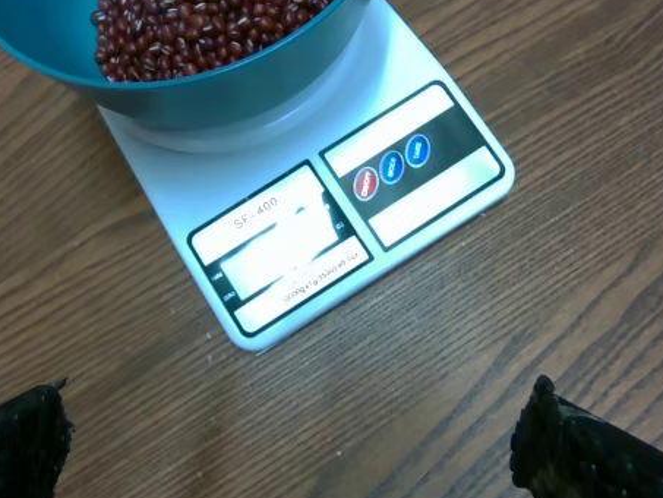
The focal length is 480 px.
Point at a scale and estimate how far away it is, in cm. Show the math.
Location: (303, 195)
Edges: (170, 237), (445, 72)
Size in the image = √((445 − 170)² + (237 − 72)²) = 321 px
Actual size ≈ 15.1 cm
Distance from the camera = focal length × actual size ÷ size in the image = 480 × 15.1 ÷ 321 = 22.6 cm
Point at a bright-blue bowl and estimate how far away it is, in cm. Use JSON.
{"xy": [32, 12], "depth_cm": 19.7}
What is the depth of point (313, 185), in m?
0.219
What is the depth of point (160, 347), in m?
0.228
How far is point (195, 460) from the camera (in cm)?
21.3
